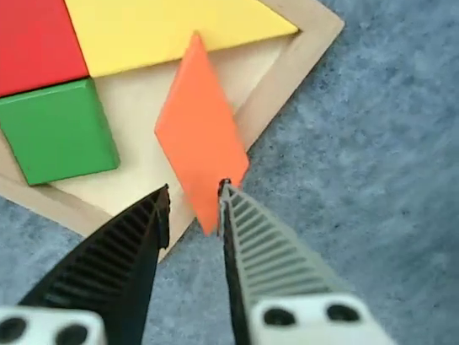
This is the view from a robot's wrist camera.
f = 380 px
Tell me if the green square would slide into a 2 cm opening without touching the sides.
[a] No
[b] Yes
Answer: a
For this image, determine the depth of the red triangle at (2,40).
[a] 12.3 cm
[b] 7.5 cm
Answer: a
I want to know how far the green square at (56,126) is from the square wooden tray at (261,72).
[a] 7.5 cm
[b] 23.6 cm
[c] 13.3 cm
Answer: a
